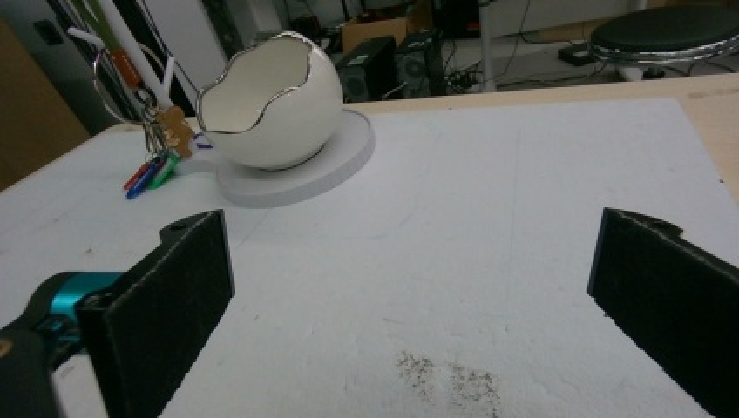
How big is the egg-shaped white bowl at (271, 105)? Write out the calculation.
Actual size ≈ 12.3 cm
Opposite edges: (223, 155), (325, 54)
Apparent size = √((325 − 223)² + (155 − 54)²) = 144 px
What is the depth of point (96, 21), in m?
0.347
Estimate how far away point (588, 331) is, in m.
0.184
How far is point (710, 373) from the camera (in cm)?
6.4
